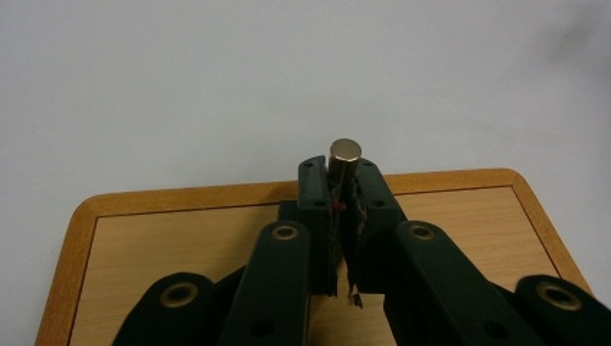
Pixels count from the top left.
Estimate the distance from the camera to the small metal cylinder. Approx. 83 millimetres.
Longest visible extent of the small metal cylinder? Approx. 12 millimetres.
